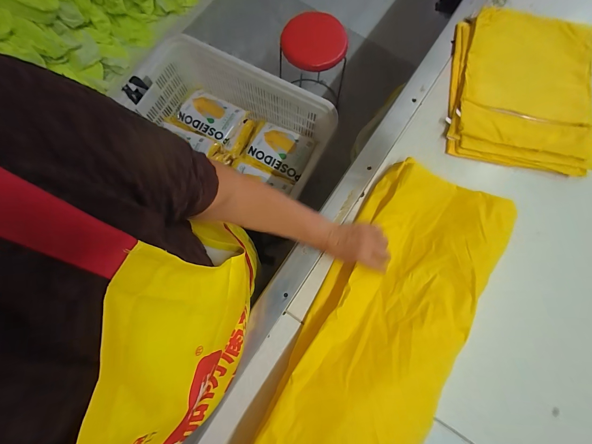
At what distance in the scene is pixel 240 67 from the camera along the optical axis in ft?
3.583

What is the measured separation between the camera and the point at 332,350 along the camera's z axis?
43.6 centimetres

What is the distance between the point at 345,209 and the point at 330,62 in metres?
0.809

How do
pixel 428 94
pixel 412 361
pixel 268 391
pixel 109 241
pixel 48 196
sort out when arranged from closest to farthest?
1. pixel 48 196
2. pixel 109 241
3. pixel 412 361
4. pixel 268 391
5. pixel 428 94

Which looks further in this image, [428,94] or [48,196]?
[428,94]

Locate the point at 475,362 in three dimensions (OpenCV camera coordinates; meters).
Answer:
(0.339, 0.264, 0.508)

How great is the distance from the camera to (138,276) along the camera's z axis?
0.595 feet

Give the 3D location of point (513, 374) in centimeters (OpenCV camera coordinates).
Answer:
(40.0, 27.9, 49.4)

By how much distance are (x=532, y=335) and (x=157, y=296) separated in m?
0.641

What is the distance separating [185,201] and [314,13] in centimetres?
121.1

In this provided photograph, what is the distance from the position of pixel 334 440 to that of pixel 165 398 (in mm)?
286

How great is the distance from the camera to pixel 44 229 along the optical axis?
13.6 centimetres

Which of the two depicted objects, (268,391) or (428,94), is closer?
(268,391)

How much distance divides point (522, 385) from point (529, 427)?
6.4cm

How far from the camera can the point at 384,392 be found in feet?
1.295

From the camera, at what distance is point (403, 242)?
0.501m

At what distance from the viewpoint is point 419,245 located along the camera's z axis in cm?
49.1

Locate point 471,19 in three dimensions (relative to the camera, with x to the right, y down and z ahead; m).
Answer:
(0.410, -0.473, 0.629)

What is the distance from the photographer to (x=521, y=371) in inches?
19.41

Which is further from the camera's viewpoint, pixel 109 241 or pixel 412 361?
pixel 412 361

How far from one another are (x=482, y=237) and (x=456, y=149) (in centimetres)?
19.4

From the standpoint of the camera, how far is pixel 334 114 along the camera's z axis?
3.476 ft

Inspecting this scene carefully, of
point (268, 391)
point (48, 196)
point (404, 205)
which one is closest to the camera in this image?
point (48, 196)
